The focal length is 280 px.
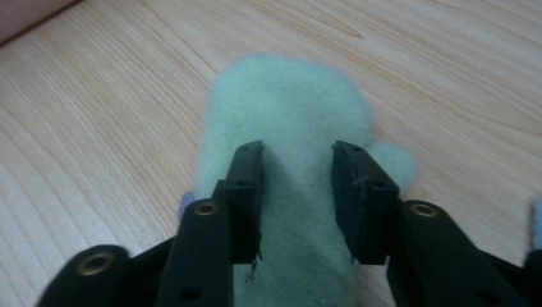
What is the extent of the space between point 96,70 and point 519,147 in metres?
0.21

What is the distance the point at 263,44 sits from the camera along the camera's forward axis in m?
0.15

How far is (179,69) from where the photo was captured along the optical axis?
14.7 centimetres

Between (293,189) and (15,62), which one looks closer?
(293,189)

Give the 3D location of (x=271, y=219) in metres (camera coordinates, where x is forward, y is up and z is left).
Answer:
(0.089, -0.021, -0.001)

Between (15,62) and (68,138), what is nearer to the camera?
(68,138)

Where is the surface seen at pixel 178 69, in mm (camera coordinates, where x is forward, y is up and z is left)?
(147, 45, 49)

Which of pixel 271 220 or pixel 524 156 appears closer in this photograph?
pixel 271 220

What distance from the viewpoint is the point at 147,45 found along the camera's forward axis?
157mm

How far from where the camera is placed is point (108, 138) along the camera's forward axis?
13.1cm

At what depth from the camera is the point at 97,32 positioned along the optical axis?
0.539 ft

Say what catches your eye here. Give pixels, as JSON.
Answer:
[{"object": "pale green mitten", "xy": [288, 96]}]

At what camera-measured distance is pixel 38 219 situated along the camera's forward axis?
0.12m

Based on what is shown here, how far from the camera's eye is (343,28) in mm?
155

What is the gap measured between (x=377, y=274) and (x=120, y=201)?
0.11 m

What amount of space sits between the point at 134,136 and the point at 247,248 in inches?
3.56

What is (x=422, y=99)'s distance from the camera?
131 mm

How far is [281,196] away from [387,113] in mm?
70
